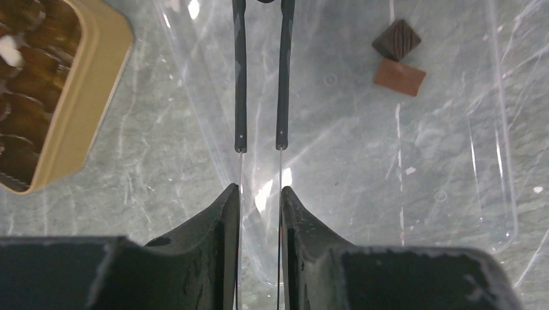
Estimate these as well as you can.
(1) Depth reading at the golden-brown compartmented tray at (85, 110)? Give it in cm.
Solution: 25.0
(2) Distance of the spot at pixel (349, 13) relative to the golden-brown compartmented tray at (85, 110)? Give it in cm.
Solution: 24.5
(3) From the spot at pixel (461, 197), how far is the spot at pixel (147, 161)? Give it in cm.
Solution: 31.0
